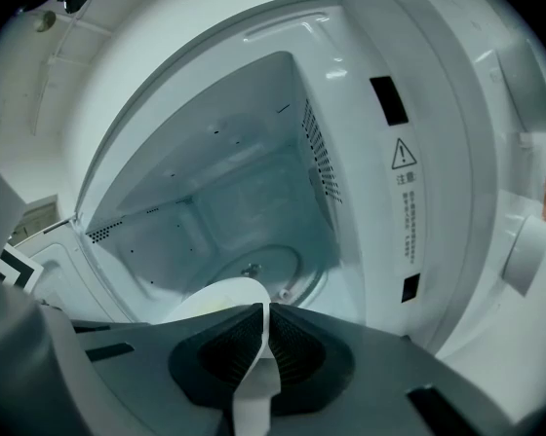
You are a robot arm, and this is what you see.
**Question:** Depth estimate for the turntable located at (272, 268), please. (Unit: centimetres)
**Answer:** 22.5

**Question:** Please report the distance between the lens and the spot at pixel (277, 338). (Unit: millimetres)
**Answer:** 86

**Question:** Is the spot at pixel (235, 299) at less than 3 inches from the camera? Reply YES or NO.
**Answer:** NO

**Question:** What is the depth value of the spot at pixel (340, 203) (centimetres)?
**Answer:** 8.4

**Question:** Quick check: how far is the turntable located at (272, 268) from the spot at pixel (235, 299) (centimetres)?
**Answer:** 9.7

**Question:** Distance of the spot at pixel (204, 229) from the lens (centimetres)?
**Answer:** 36.8

